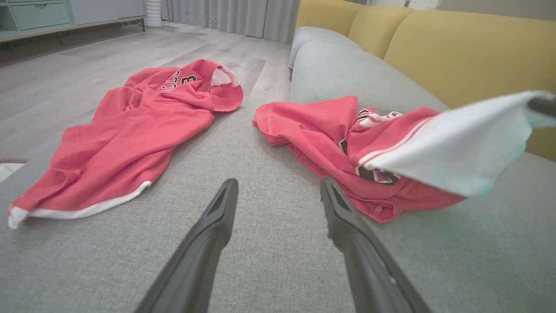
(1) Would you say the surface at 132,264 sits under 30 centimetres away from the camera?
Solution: yes
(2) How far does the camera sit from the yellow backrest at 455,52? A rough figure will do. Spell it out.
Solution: eighty-five centimetres
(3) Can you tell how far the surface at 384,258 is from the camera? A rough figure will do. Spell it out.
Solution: six centimetres
